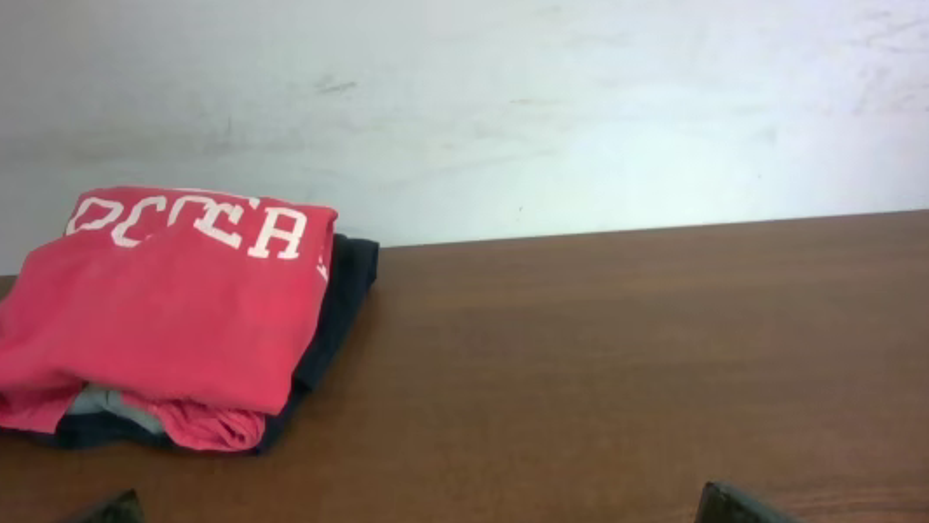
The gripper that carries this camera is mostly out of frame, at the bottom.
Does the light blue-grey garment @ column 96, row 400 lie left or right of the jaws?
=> left
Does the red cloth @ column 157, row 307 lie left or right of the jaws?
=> left
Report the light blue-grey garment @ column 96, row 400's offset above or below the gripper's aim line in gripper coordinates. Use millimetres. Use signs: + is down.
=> 125
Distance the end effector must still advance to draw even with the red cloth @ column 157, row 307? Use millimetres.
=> 244
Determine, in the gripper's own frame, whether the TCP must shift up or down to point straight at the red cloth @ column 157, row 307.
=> down
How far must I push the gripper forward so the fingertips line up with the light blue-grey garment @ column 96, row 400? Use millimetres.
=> 213
